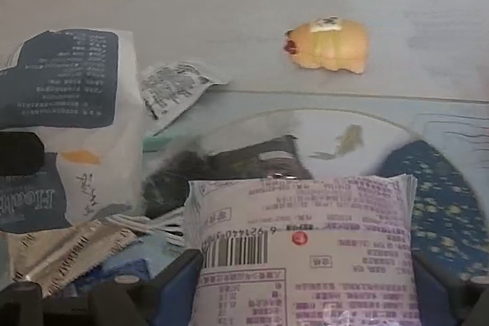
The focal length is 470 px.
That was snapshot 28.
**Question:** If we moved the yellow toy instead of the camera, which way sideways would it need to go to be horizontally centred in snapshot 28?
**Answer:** left

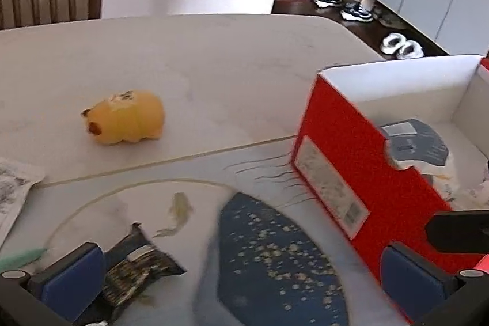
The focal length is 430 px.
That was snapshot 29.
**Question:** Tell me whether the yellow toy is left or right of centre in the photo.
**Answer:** left

